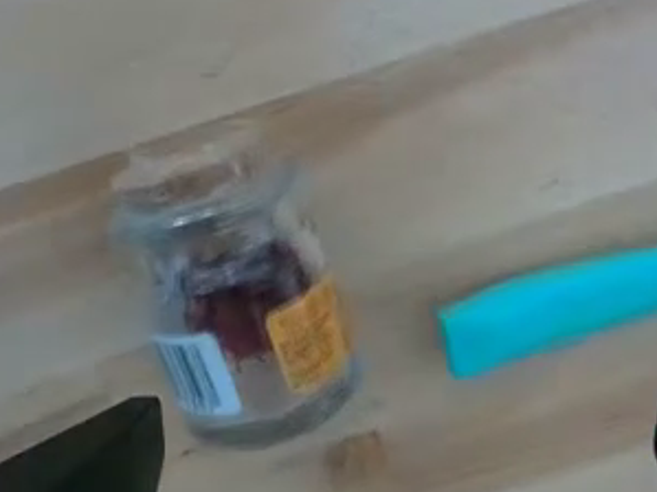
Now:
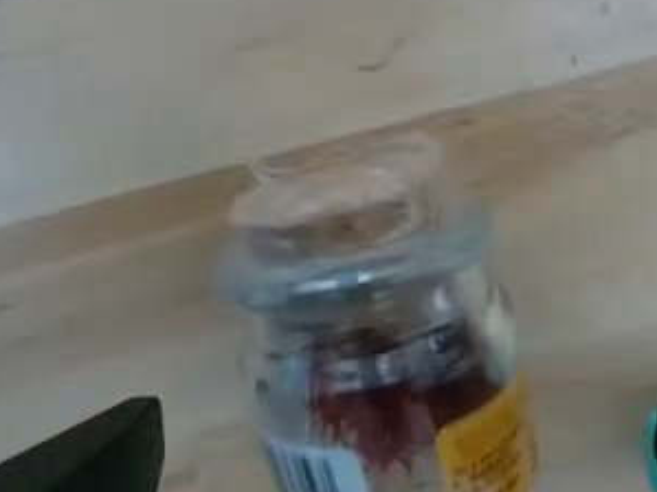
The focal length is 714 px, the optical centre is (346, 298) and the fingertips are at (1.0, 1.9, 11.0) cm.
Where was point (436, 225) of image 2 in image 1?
[255, 177]
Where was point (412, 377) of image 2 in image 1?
[247, 279]
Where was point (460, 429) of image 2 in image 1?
[282, 313]
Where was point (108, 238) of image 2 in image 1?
[23, 214]
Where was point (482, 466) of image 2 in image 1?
[302, 340]
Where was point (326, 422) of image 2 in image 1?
[192, 318]
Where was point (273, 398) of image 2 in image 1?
[155, 309]
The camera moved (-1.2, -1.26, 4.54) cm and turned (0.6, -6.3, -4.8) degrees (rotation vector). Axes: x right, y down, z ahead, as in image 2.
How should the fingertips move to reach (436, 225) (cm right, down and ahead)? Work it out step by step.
Match in image 1: (255, 177)
Lens distortion: small
Corrected for the turn = (255, 177) rotated by (-0.6, 6.3, 4.8) degrees = (344, 182)
Shift in x = 344 - 436 = -92 px
Pixels from centre = 344 - 346 = -2 px
Depth = (focal length · move right - pixels from centre · move ahead) / shift = (714 · (-1.2) - (-2) · 4.54) / (-92) = (-856.8 - (-9.08)) / (-92) = -847.72 / (-92) = 9.2 cm
Right of the camera = (x - centre x) · depth / focal length = (436 - 346) · 9.2 / 714 = 1.2 cm
Down from the camera = (y - centre y) · depth / focal length = (225 - 298) · 9.2 / 714 = -0.9 cm
From the fingertips = (right, down, depth) - fingertips = (1.2, -0.9, 9.2) - (1.0, 1.9, 11.0) = (0.2, -2.8, -1.8) cm
Is that point where the fingertips would close? no
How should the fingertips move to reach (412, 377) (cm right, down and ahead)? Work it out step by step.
Match in image 1: (247, 279)
Lens distortion: small
Corrected for the turn = (247, 279) rotated by (-0.6, 6.3, 4.8) degrees = (328, 282)
Shift in y = 282 - 377 = -95 px
Pixels from centre = 282 - 298 = -16 px
Depth = (focal length · move down - pixels from centre · move ahead) / shift = (714 · (-1.26) - (-16) · 4.54) / (-95) = (-899.64 - (-72.64)) / (-95) = -827 / (-95) = 8.7 cm
Right of the camera = (x - centre x) · depth / focal length = (412 - 346) · 8.7 / 714 = 0.8 cm
Down from the camera = (y - centre y) · depth / focal length = (377 - 298) · 8.7 / 714 = 1.0 cm
From the fingertips = (right, down, depth) - fingertips = (0.8, 1.0, 8.7) - (1.0, 1.9, 11.0) = (-0.2, -0.9, -2.3) cm
Is that point where the fingertips would close? maybe
